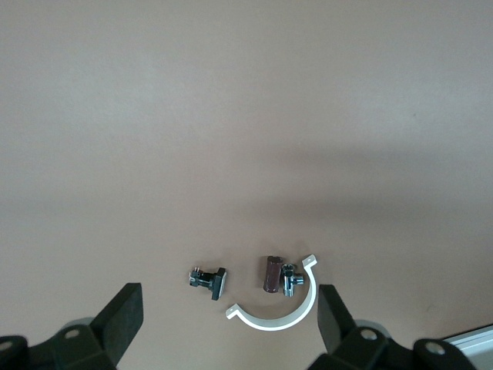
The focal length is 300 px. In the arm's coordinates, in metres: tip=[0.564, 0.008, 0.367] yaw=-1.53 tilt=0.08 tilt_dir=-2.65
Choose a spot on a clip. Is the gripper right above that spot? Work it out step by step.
Clip: at (307, 304)
Going straight down, the gripper lands at: (235, 189)
Offset right in the image ≈ 0.130 m
Offset up in the image ≈ -0.220 m
Image right, in the arm's axes = (cos(yaw), sin(yaw)) = (cos(-1.53), sin(-1.53)) = (0.041, -0.999)
Image up, in the arm's axes = (-sin(yaw), cos(yaw)) = (0.999, 0.041)
Move = offset right · image right + offset up · image up = 0.130 · (0.041, -0.999) + (-0.220) · (0.999, 0.041) = (-0.214, -0.139) m
New position = tip + move = (0.564, 0.008) + (-0.214, -0.139) = (0.350, -0.131) m
Length of the move = √((-0.214)² + (-0.139)²) = 0.255 m
Lined up (within 0.02 m)? 0.255 ≥ 0.02, so no
